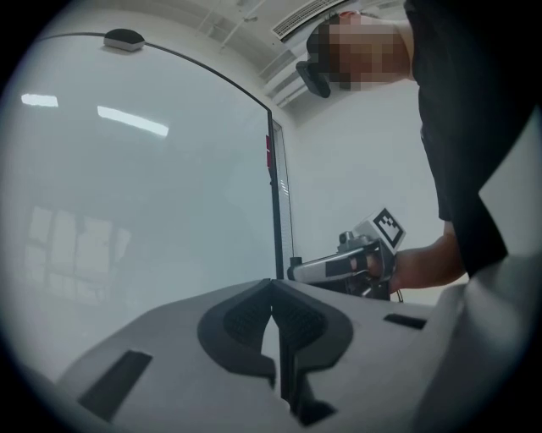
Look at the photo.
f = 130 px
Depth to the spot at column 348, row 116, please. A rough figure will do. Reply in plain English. The spot at column 348, row 116 is at a depth of 89cm.
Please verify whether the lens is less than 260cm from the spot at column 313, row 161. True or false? True
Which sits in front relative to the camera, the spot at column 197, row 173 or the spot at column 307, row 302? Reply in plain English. The nearer to the camera, of the spot at column 197, row 173 and the spot at column 307, row 302, is the spot at column 307, row 302.
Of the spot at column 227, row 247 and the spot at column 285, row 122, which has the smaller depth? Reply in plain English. Of the two, the spot at column 227, row 247 and the spot at column 285, row 122, the one nearest the camera is the spot at column 227, row 247.
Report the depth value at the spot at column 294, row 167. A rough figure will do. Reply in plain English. The range from the camera to the spot at column 294, row 167 is 103cm.
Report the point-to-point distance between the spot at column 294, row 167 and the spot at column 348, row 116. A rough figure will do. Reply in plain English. As the crow flies, the spot at column 294, row 167 to the spot at column 348, row 116 is 74cm.
